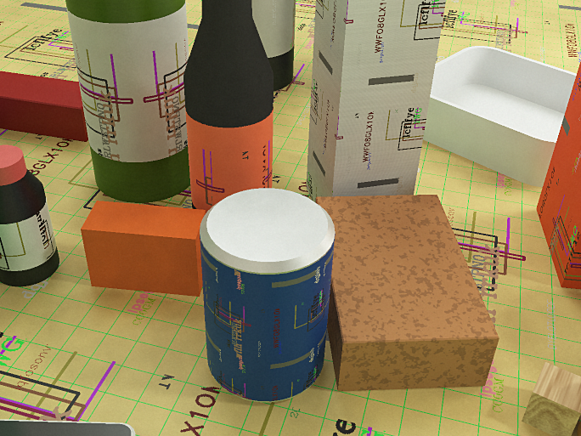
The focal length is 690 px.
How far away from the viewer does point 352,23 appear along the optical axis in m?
0.441

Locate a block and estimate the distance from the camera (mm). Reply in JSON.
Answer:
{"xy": [31, 104], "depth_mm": 636}

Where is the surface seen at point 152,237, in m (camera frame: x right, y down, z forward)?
(-0.092, 0.013, 0.456)

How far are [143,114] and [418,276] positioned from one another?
0.241 metres

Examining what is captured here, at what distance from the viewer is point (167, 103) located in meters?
0.529

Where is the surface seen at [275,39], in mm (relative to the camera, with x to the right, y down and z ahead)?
(-15, -184, 707)

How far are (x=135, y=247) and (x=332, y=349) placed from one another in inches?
5.83

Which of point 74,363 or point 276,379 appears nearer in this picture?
point 276,379

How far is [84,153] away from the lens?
631 mm

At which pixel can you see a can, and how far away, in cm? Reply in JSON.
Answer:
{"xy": [266, 291], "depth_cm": 35.5}

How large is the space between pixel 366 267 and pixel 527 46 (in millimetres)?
537

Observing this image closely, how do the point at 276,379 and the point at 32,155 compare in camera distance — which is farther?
the point at 32,155

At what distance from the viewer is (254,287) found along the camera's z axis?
13.92 inches

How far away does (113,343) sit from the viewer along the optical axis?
1.464ft

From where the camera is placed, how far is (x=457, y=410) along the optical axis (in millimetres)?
413

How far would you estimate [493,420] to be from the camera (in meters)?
0.409

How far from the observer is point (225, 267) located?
1.158 feet

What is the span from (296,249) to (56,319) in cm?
20.0

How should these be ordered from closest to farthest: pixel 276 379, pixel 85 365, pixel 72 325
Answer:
1. pixel 276 379
2. pixel 85 365
3. pixel 72 325
